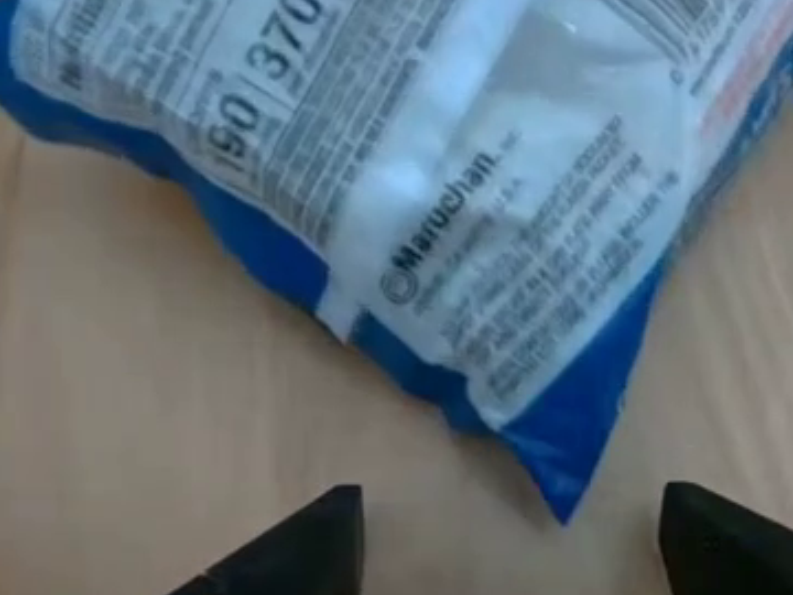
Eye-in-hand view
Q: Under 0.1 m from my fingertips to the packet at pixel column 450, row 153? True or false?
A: True.
